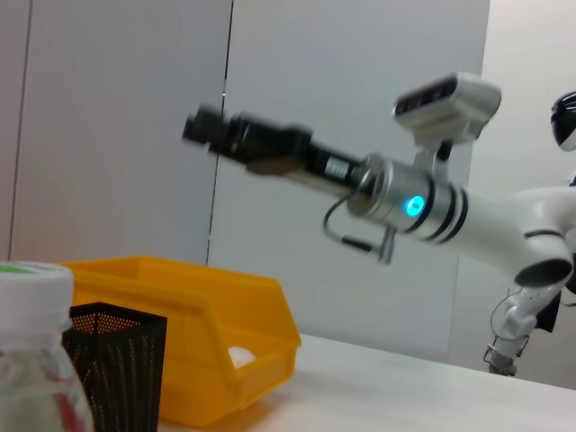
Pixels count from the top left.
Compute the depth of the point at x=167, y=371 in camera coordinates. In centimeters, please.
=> 49cm
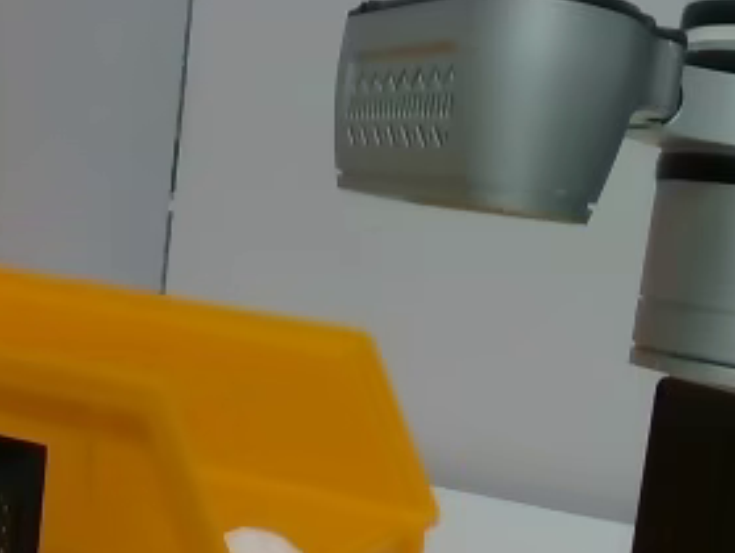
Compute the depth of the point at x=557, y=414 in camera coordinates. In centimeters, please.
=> 87cm
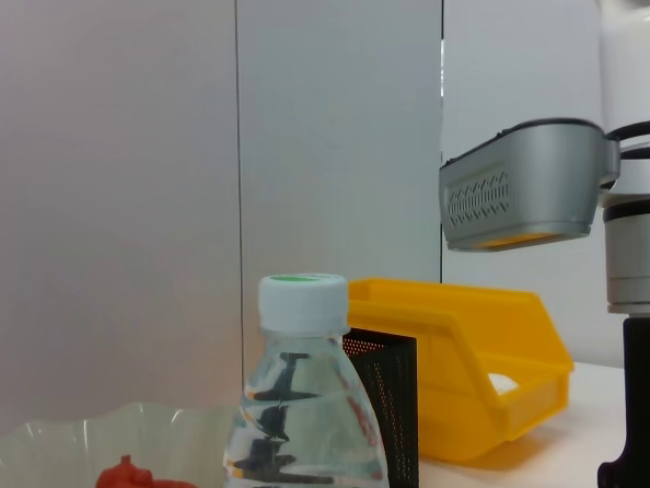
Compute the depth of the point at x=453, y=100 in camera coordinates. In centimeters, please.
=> 94cm
